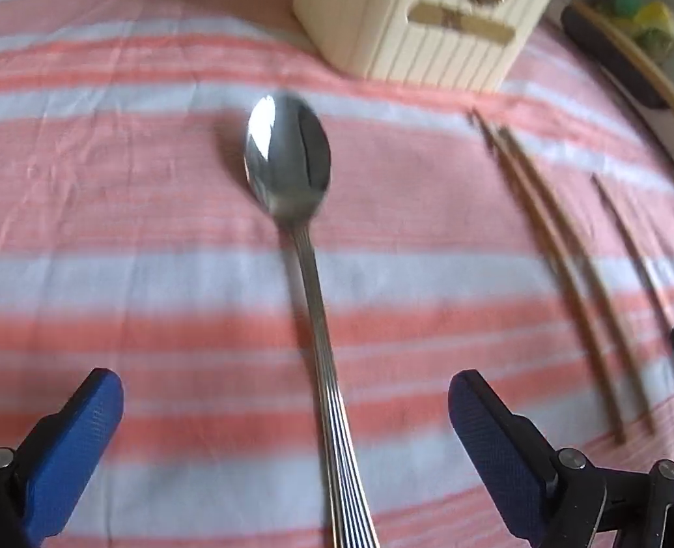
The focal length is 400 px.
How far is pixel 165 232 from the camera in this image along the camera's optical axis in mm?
148

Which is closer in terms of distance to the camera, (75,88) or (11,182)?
(11,182)

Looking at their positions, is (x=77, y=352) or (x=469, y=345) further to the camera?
(x=469, y=345)

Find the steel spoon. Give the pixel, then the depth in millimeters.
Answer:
(309, 298), 152 millimeters

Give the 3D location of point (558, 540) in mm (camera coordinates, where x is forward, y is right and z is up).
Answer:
(49, 39, -45)

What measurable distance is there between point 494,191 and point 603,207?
12.6 cm

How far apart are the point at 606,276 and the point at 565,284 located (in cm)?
5.3

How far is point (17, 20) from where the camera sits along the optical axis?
18.8cm

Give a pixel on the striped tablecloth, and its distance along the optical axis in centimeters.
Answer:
(39, 193), 13.7 centimeters

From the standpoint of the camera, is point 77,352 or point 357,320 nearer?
point 77,352

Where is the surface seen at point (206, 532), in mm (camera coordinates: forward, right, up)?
(102, -38, -81)

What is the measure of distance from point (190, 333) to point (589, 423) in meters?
0.190

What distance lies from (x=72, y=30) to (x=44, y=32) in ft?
0.077

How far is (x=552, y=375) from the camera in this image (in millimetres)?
170

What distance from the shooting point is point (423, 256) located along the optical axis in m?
0.181

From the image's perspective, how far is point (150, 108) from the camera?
0.580ft

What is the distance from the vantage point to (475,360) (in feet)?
0.532

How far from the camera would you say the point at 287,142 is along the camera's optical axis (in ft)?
0.559

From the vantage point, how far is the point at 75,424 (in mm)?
72
